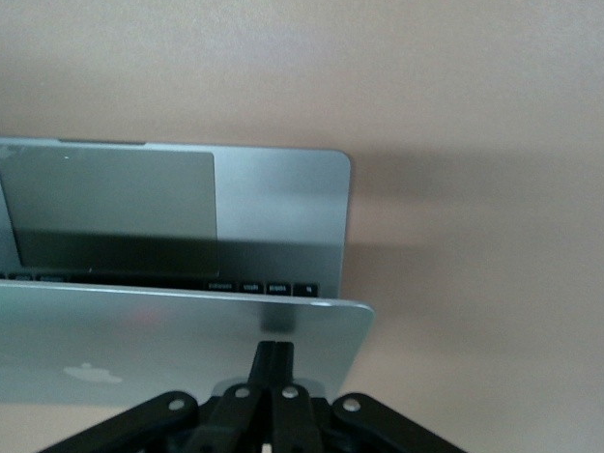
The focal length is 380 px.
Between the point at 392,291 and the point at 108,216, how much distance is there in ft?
0.660

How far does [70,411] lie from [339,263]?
26.0 centimetres

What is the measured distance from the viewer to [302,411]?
0.107 metres

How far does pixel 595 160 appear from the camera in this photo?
239 mm

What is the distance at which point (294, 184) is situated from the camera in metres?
0.236

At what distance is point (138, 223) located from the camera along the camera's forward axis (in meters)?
0.244

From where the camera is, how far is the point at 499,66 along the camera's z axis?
8.62 inches

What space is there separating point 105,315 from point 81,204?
0.336 ft

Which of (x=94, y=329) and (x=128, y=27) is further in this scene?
(x=128, y=27)

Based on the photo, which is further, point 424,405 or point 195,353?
point 424,405

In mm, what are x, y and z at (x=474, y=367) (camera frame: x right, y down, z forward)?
(138, 113, 296)

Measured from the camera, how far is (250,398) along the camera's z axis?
0.377ft

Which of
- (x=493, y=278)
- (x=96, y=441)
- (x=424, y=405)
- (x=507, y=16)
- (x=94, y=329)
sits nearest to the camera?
(x=96, y=441)

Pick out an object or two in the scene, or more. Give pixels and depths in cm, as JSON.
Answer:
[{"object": "apple logo", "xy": [93, 373], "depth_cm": 21.5}]

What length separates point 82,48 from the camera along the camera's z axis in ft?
0.703

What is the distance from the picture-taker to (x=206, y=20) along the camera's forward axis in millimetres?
210

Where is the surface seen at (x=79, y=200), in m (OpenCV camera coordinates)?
(-0.143, -0.017, 0.239)

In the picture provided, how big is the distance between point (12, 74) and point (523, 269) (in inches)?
13.95
